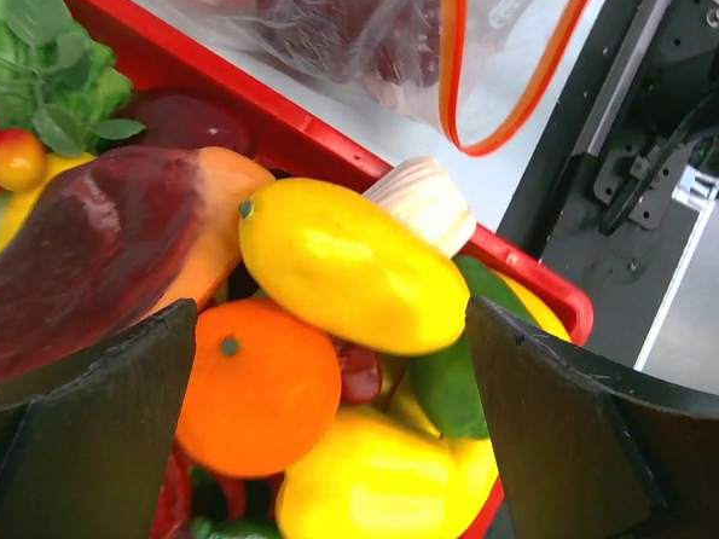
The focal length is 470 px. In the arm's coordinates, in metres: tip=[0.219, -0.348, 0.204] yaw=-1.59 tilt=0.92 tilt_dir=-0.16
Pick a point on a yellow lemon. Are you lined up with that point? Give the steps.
Yellow lemon: pixel (351, 261)
Going straight down, the gripper lands at: (322, 295)
Error right in the image ≈ 0.010 m
Error up in the image ≈ 0.012 m
Image right, in the arm's axes = (cos(yaw), sin(yaw)) = (cos(-1.59), sin(-1.59)) = (-0.019, -1.000)
Image up, in the arm's axes = (-sin(yaw), cos(yaw)) = (1.000, -0.019)
Move = error right × image right + error up × image up = 0.010 × (-0.019, -1.000) + 0.012 × (1.000, -0.019) = (0.012, -0.010) m
New position = tip + move = (0.219, -0.348) + (0.012, -0.010) = (0.231, -0.358) m
Length of the move = √(0.012² + (-0.010)²) = 0.016 m
Lined up (within 0.02 m)? 0.016 < 0.02, so yes
